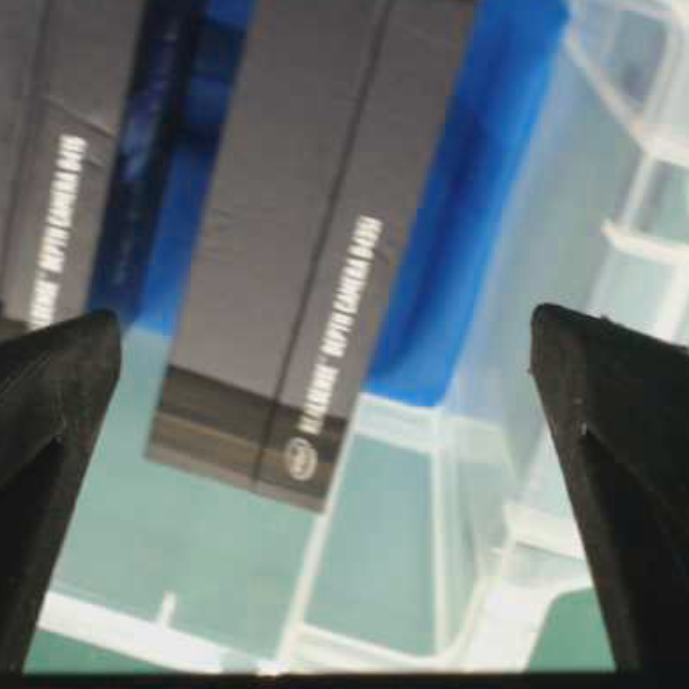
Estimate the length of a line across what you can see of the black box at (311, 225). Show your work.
Real size ≈ 5.1 cm
Edges: (208, 197), (401, 250)
Apparent size = √((401 − 208)² + (250 − 197)²) = 200 px
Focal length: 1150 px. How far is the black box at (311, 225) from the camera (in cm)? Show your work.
Depth = focal length × real size ÷ apparent size = 1150 × 5.1 ÷ 200 = 29.3 cm
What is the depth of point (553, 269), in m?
0.294
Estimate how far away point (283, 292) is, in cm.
29.6
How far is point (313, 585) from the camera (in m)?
0.307
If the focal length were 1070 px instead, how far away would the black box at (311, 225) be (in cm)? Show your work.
Depth = focal length × real size ÷ apparent size = 1070 × 5.1 ÷ 200 = 27.3 cm
